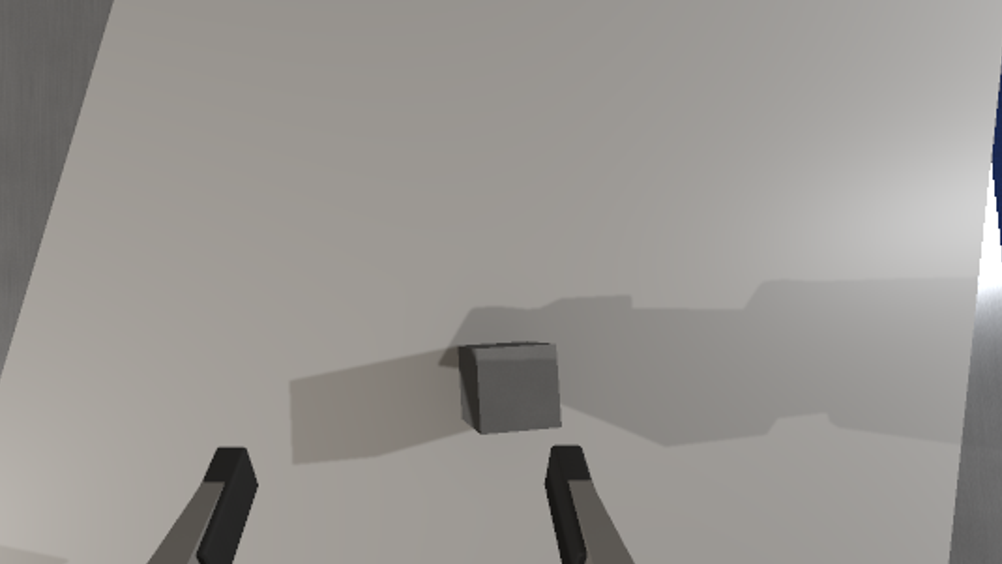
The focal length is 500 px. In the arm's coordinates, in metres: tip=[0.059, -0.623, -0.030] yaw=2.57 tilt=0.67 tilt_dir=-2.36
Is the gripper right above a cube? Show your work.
Cube: pixel (510, 386)
Going straight down, the gripper lands at: (384, 422)
Error right in the picture ~ 0.044 m
Error up in the picture ~ 0.018 m
Picture right, in the arm's axes = (cos(yaw), sin(yaw)) = (cos(2.57), sin(2.57)) = (-0.841, 0.541)
Picture up, in the arm's axes = (-sin(yaw), cos(yaw)) = (-0.541, -0.841)
Move = error right * picture right + error up * picture up = 0.044 * (-0.841, 0.541) + 0.018 * (-0.541, -0.841) = (-0.047, 0.009) m
New position = tip + move = (0.059, -0.623) + (-0.047, 0.009) = (0.012, -0.614) m
Length of the move = sqrt((-0.047)**2 + 0.009**2) = 0.048 m
Lined up (within 0.02 m)? 0.048 >= 0.02, so no
